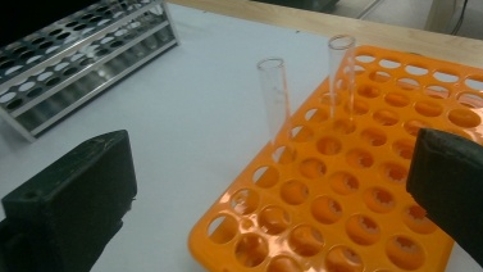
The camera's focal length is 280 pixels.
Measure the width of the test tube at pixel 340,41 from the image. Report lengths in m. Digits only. 0.016
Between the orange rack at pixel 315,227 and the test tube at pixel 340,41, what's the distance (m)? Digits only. 0.109
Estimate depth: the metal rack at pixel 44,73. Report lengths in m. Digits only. 0.330
